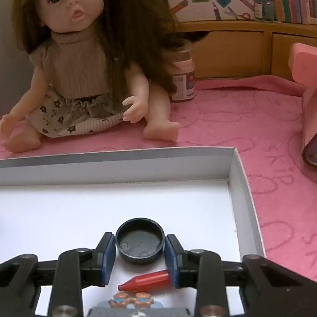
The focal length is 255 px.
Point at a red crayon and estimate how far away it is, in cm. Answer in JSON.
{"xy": [146, 279], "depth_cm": 15.0}
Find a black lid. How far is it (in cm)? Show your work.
Location: (140, 246)
Edge pixels: (140, 217), (140, 264)
Span in pixels = 264 - 217 = 47 px
Physical span ≈ 3.1 cm
Depth = focal length × physical span / span in pixels = 255 × 3.1 / 47 = 16.8 cm
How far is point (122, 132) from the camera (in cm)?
28.0
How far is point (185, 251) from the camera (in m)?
0.11
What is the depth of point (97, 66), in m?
0.25
